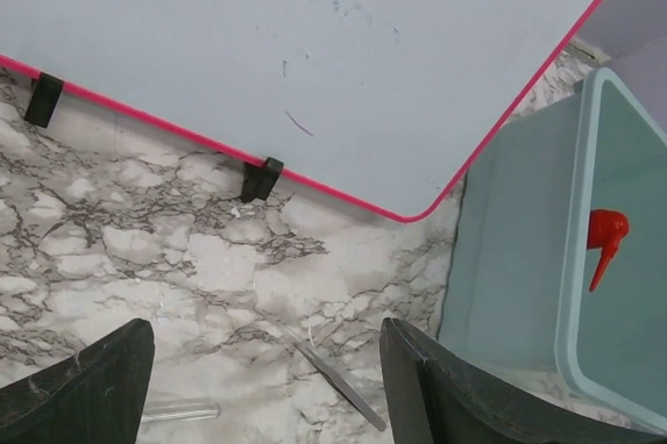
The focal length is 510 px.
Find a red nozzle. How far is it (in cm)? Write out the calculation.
Position in the image: (609, 222)
Opposite edges: (602, 277), (611, 210)
Span in pixels = sqrt((611 - 602)**2 + (277 - 210)**2) = 68 px
Real span ~ 5.7 cm
Depth = focal length * real span / span in pixels = 510 * 5.7 / 68 = 42.8 cm
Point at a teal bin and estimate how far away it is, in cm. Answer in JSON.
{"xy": [584, 156], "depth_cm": 40.9}
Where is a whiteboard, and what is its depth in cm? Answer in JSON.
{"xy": [355, 79], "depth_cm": 34.3}
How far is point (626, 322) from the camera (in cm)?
52.8
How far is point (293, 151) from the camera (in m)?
0.366
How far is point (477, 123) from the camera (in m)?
0.392
